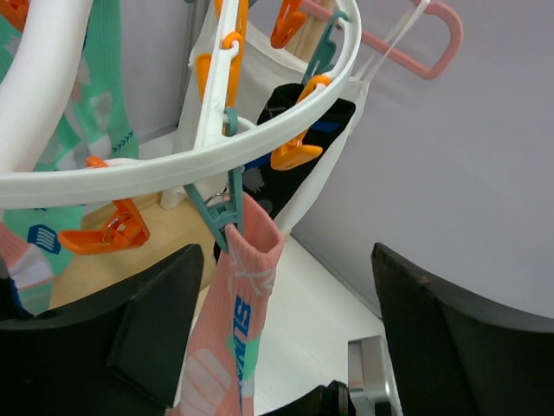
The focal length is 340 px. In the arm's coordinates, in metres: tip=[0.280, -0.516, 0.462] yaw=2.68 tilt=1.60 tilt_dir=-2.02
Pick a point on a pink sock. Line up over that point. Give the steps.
Pink sock: pixel (218, 380)
Spot straight below the gripper: (270, 275)
Error right in the picture ≈ -0.002 m
Error up in the picture ≈ -0.018 m
Picture right, in the arm's axes = (cos(yaw), sin(yaw)) = (cos(2.68), sin(2.68)) = (-0.895, 0.445)
Picture up, in the arm's axes = (-sin(yaw), cos(yaw)) = (-0.445, -0.895)
Move = error right · picture right + error up · picture up = -0.002 · (-0.895, 0.445) + (-0.018) · (-0.445, -0.895) = (0.010, 0.015) m
Target = tip + move = (0.280, -0.516) + (0.010, 0.015) = (0.290, -0.501) m
Length of the move = √(0.010² + 0.015²) = 0.018 m
Already lined up (within 0.02 m)? 0.018 < 0.02, so yes
